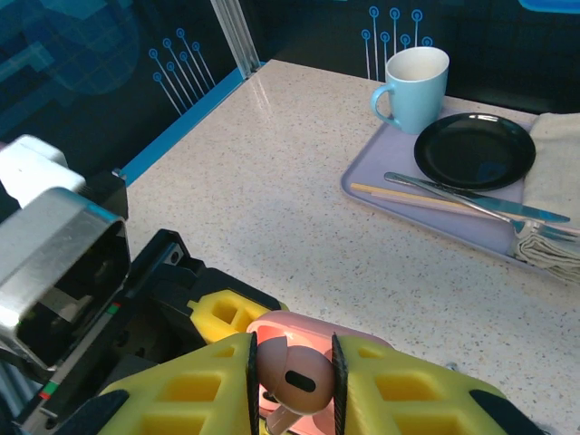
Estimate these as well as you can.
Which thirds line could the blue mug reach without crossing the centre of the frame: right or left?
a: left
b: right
b
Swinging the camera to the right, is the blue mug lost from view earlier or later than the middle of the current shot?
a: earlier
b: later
b
